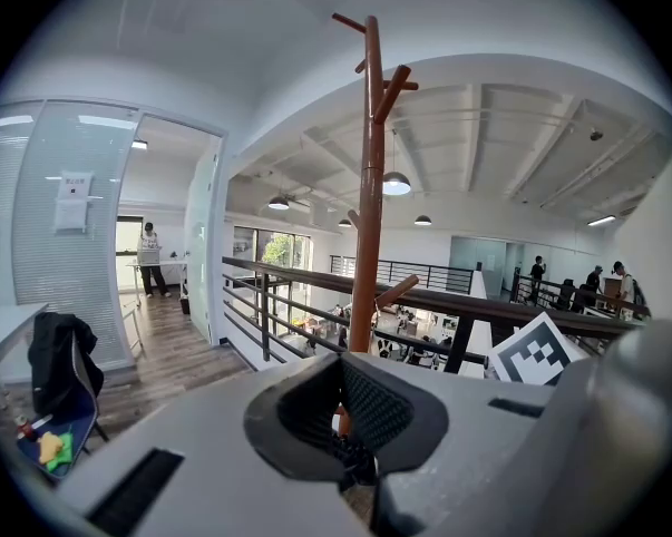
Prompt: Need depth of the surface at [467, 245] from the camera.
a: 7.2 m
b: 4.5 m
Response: b: 4.5 m

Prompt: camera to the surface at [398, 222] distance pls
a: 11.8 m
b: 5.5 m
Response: b: 5.5 m

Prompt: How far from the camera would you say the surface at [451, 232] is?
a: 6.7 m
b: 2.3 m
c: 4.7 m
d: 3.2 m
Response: c: 4.7 m

